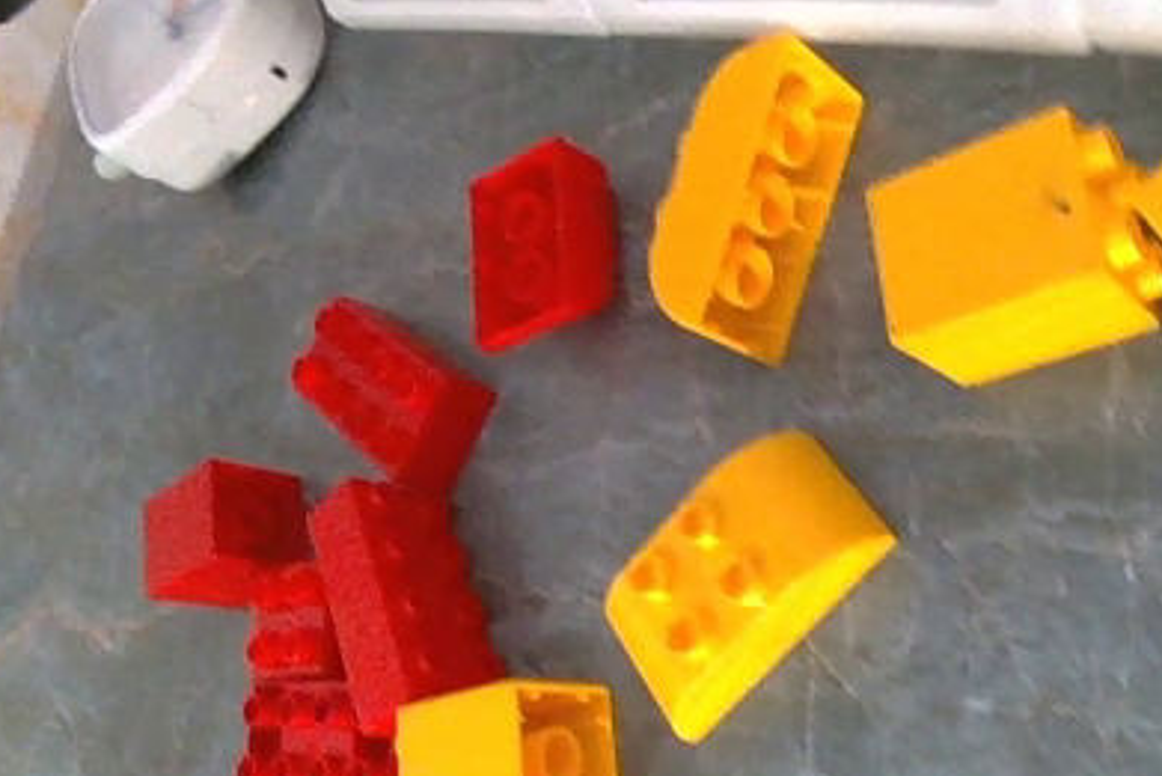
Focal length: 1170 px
Which side of the yellow brick at (506, 759) would I tap, left or right as seen in the image, to move it farther from the block at (777, 120)?
Answer: right
To tow the block at (777, 120) farther from the yellow brick at (506, 759), which way should the robot drag it, right or left?
Answer: right
